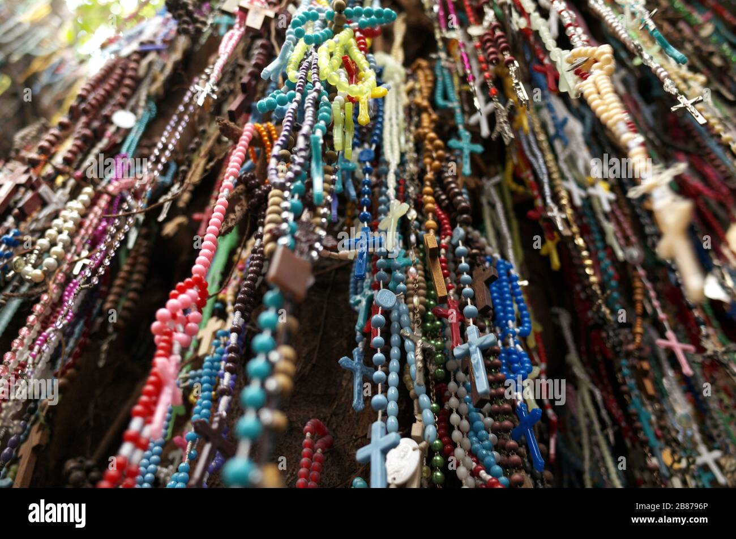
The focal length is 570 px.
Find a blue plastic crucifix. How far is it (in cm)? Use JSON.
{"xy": [476, 356], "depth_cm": 30.7}
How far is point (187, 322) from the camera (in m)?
0.282
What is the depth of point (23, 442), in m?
0.370
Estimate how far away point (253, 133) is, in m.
0.376
